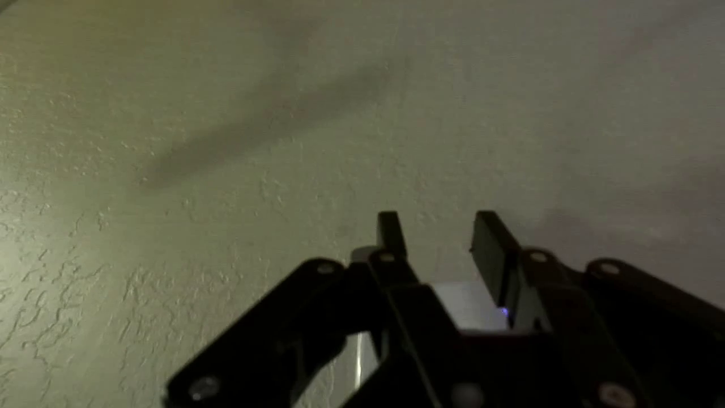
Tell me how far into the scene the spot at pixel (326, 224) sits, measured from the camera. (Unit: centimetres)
Close to 27.3 centimetres.

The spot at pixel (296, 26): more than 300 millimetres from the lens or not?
yes

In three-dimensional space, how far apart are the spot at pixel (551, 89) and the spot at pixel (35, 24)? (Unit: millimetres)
Straight line: 982 millimetres.

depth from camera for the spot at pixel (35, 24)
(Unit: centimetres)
It's about 82.0 centimetres away.

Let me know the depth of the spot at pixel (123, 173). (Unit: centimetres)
The depth is 38.8 centimetres.

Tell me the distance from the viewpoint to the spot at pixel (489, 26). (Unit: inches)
The spot at pixel (489, 26) sits about 14.0 inches away.

